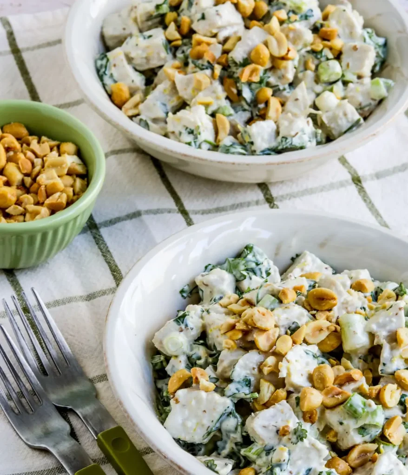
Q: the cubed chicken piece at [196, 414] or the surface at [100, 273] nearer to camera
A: The cubed chicken piece at [196, 414]
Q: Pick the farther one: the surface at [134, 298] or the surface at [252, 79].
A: The surface at [252, 79]
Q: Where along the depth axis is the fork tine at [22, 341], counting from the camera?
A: Around 57 centimeters
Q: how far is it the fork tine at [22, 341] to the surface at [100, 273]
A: Around 8 centimeters
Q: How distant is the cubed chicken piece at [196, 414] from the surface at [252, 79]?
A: Around 26 centimeters
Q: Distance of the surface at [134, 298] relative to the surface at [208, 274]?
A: Around 5 centimeters
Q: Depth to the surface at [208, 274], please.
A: Around 58 centimeters
